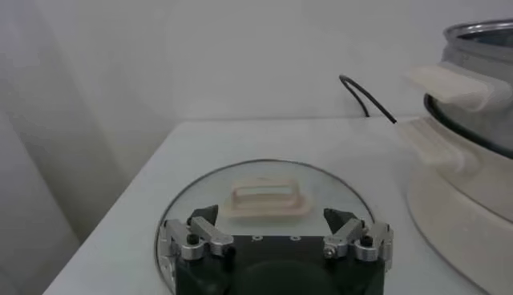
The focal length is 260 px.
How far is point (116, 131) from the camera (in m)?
0.656
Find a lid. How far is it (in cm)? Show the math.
Location: (337, 199)
Endpoints: (176, 195), (361, 199)
Span in pixels = sqrt((361 - 176)^2 + (199 - 195)^2) = 185 px
Physical span ≈ 27.1 cm
Distance from the camera = focal length * physical span / span in pixels = 260 * 27.1 / 185 = 38.1 cm
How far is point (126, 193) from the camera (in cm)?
41.9
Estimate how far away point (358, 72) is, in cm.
55.9
